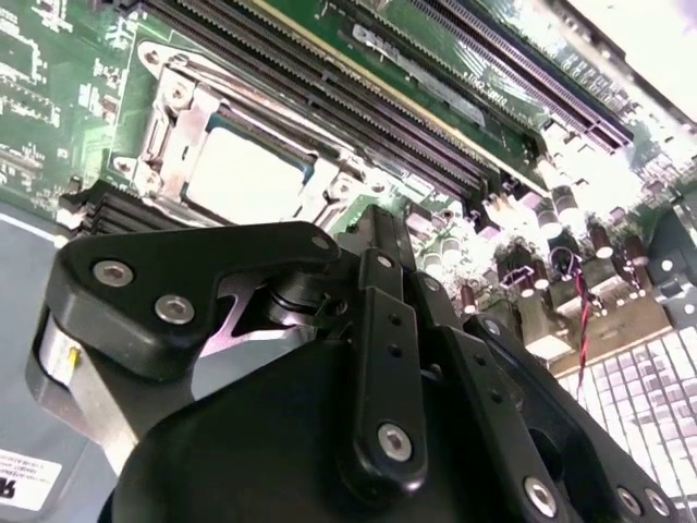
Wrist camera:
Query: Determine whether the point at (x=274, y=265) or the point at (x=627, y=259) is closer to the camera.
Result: point at (x=274, y=265)
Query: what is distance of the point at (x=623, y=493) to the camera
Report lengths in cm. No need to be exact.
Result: 8
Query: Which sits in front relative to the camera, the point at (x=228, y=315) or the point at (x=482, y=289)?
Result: point at (x=228, y=315)
